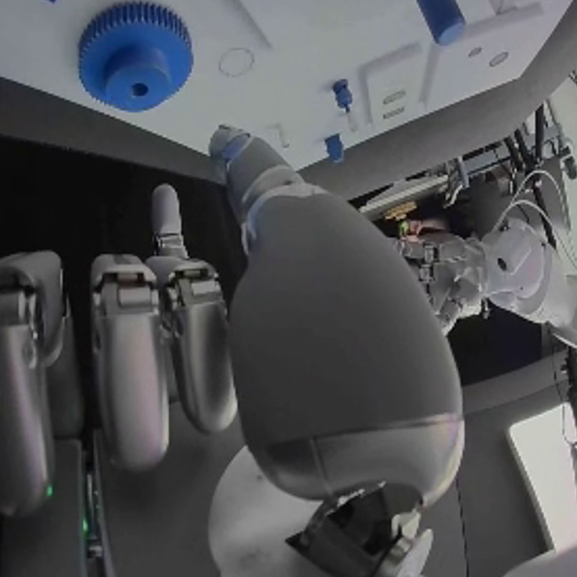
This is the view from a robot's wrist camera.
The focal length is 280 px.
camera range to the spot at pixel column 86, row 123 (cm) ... 13.9
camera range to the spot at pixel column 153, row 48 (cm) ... 9.6
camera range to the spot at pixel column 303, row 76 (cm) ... 17.8
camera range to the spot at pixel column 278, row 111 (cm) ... 21.5
